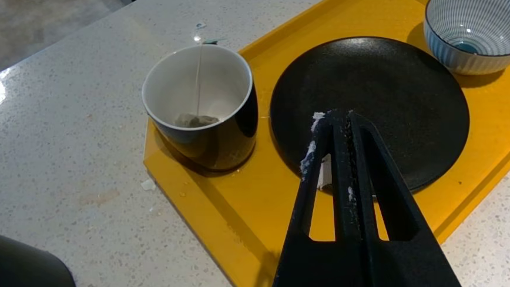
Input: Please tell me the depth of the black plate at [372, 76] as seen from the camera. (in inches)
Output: 17.2 inches.
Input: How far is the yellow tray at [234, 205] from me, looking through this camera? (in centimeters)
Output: 36.0 centimeters.
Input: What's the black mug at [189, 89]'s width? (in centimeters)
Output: 8.9 centimeters.
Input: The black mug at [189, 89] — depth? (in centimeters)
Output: 35.6 centimeters.
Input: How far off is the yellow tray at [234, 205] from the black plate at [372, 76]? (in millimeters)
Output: 210 millimeters.
